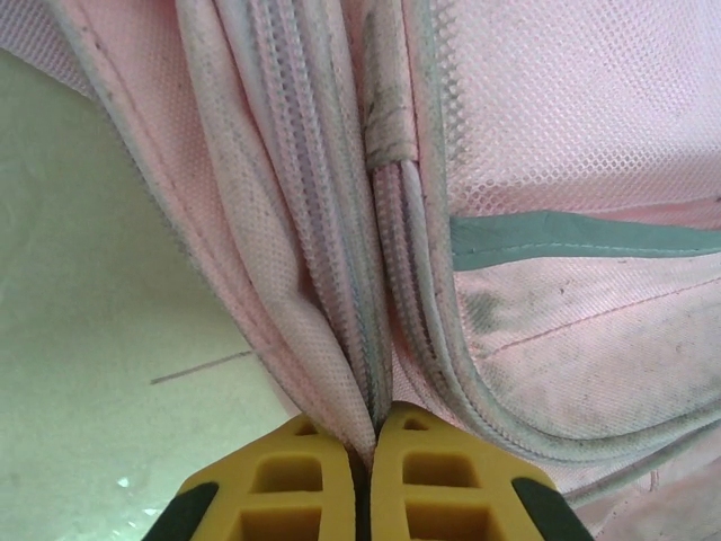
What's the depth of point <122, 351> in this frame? 4.8 inches
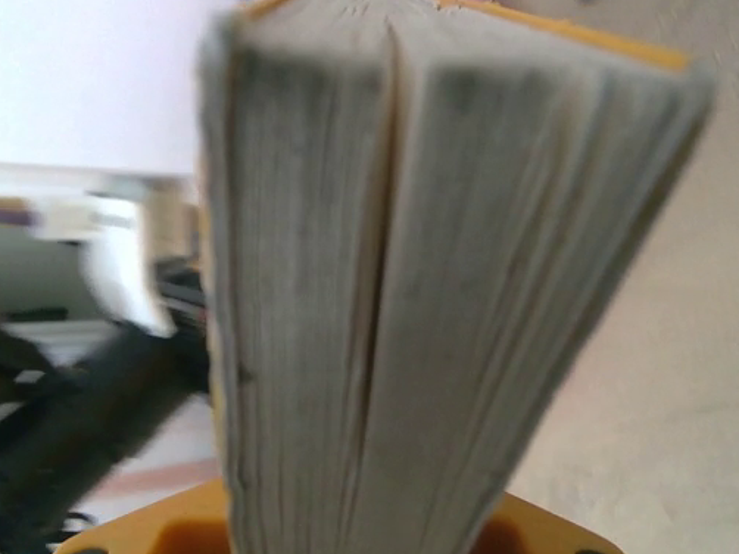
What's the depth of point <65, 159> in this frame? 28.1 inches
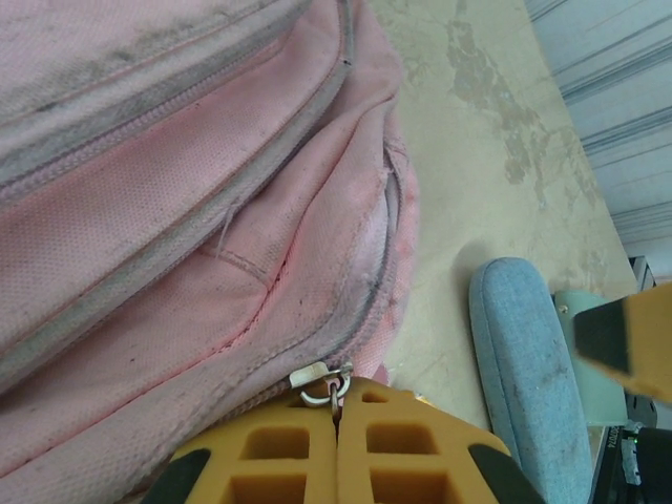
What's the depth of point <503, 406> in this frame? 9.4 inches
